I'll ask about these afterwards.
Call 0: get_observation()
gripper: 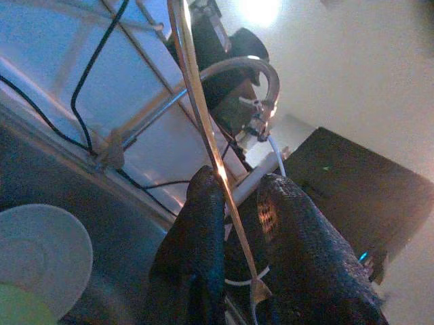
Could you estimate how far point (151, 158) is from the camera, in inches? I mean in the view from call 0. I'd estimate 24.0 inches.
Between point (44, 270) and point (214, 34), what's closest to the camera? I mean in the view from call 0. The nearer one is point (44, 270).
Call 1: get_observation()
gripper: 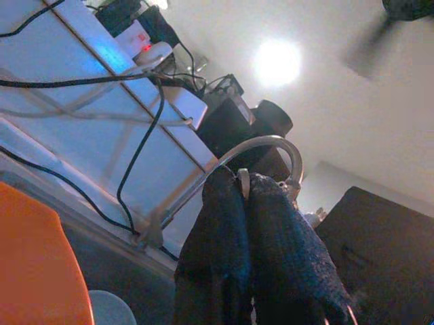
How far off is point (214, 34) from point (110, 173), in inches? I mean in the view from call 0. roughly 16.4 inches
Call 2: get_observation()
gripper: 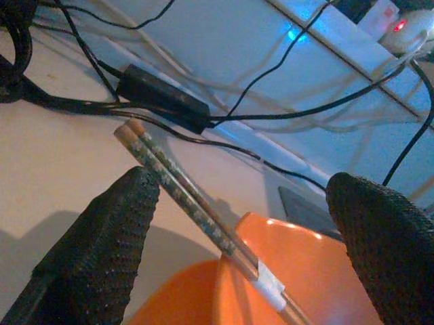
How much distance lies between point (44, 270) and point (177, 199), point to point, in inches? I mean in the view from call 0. About 14.2 inches apart.
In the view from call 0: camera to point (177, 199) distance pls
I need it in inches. It's 28.7 inches away.
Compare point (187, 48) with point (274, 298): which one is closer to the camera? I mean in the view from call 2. That would be point (274, 298).
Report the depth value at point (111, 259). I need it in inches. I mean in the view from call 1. That's 18.7 inches.
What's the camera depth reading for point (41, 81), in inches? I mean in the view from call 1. Roughly 15.8 inches.
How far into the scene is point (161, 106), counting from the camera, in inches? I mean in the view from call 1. It's about 17.1 inches away.
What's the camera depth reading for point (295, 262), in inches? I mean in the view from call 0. Close to 2.5 inches.
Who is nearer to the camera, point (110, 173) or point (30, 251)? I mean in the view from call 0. Point (30, 251) is the nearer one.
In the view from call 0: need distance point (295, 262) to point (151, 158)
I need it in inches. Roughly 22.5 inches.
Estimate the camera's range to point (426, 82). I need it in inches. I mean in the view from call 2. Approximately 15.2 inches.
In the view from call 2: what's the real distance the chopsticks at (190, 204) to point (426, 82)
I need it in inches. They're about 17.0 inches apart.
